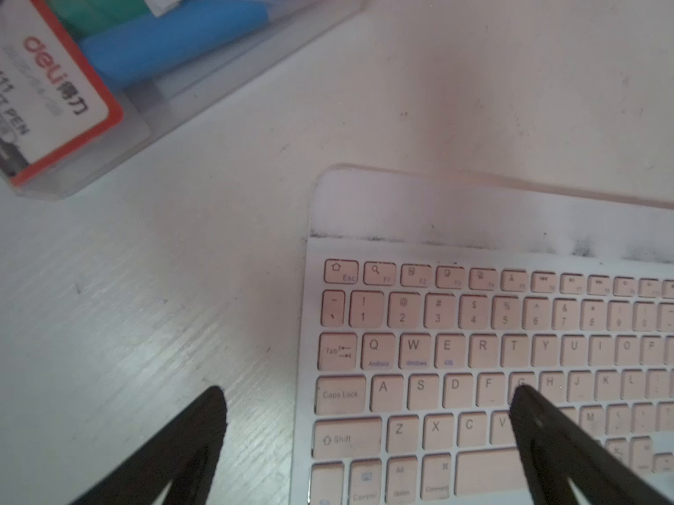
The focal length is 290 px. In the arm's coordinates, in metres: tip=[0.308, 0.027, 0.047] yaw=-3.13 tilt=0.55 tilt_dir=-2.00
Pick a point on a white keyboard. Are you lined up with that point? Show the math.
White keyboard: at (437, 323)
Spot straight below the gripper: (348, 363)
Gap right in the picture ≈ 0.042 m
Gap up in the picture ≈ 0.014 m
Picture right, in the arm's axes = (cos(yaw), sin(yaw)) = (cos(-3.13), sin(-3.13)) = (-1.000, -0.012)
Picture up, in the arm's axes = (-sin(yaw), cos(yaw)) = (0.012, -1.000)
Move = gap right × picture right + gap up × picture up = 0.042 × (-1.000, -0.012) + 0.014 × (0.012, -1.000) = (-0.042, -0.015) m
Target = tip + move = (0.308, 0.027) + (-0.042, -0.015) = (0.266, 0.012) m
Distance to move = √((-0.042)² + (-0.015)²) = 0.045 m
Lined up (within 0.02 m)? 0.045 ≥ 0.02, so no
